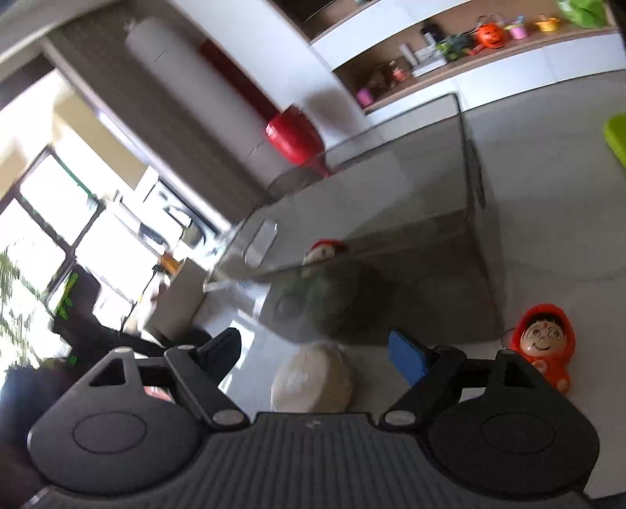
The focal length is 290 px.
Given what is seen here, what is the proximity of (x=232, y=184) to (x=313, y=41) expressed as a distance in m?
1.17

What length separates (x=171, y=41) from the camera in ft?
4.54

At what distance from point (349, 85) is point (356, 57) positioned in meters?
0.25

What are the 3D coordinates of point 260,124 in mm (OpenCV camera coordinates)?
(-394, -1035, 1943)

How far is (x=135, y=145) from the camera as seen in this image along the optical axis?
1.51 meters

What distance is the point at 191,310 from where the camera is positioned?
701 millimetres

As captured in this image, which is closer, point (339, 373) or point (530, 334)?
point (530, 334)

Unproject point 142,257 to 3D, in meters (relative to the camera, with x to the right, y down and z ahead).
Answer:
(-1.887, -0.102, 2.834)

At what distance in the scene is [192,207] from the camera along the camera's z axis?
192.4 cm

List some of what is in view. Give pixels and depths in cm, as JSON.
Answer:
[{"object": "orange hooded figurine", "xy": [545, 346], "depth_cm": 15.4}]

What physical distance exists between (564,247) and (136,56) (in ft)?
7.62

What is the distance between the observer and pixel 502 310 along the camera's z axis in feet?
0.70

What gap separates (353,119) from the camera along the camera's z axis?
1.66 m

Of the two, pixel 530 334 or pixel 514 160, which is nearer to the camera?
pixel 530 334

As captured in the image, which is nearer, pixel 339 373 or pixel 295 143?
pixel 339 373

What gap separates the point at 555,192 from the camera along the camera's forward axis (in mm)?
249

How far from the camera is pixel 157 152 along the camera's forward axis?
161.0 cm

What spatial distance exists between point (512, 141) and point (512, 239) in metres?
0.21
